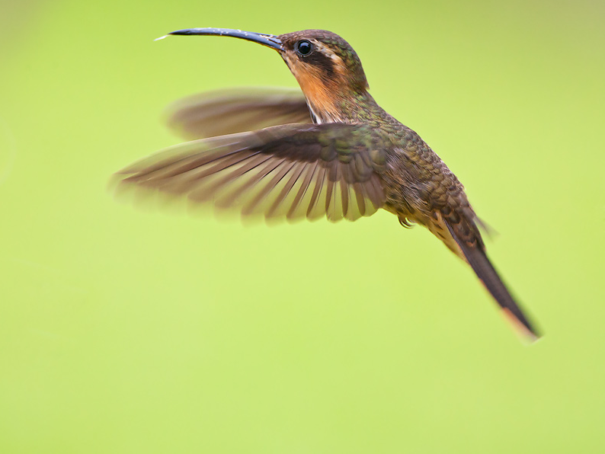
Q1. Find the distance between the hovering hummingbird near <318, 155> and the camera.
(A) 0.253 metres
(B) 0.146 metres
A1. A

